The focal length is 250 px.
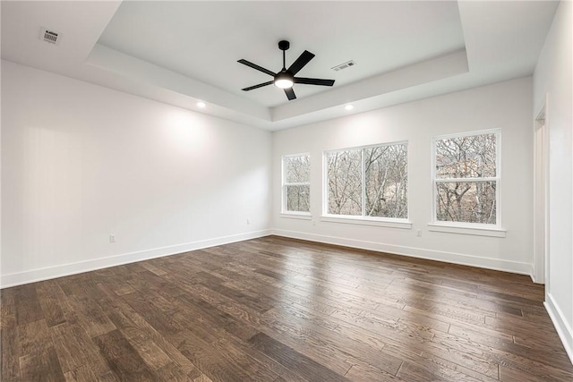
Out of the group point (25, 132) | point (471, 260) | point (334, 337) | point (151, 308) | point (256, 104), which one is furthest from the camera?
point (256, 104)

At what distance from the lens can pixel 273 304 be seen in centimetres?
267

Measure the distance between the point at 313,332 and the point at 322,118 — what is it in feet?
14.8

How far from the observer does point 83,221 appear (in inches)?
148

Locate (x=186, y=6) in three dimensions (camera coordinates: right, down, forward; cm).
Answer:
(-105, -195, 265)

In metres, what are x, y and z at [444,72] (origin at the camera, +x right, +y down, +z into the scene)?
(2.27, -1.70, 3.60)

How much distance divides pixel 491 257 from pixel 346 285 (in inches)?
95.1

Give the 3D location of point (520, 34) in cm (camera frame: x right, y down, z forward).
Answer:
(243, -163, 260)

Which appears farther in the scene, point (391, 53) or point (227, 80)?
point (227, 80)

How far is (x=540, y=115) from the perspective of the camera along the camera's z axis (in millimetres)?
3045

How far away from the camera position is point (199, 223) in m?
5.23

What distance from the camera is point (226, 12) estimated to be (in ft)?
8.96

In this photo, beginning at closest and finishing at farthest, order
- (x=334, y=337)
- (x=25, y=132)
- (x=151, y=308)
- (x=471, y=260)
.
1. (x=334, y=337)
2. (x=151, y=308)
3. (x=25, y=132)
4. (x=471, y=260)

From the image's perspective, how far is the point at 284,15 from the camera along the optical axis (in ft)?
9.13

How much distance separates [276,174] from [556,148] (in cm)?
532

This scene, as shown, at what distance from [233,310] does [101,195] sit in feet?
9.82

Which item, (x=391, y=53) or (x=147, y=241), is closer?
(x=391, y=53)

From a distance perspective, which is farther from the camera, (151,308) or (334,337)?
(151,308)

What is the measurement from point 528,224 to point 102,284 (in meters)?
5.87

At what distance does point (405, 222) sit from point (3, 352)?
5164 mm

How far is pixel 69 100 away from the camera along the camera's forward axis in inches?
144

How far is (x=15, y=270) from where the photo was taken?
3.22 metres

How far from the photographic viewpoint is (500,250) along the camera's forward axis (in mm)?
3725
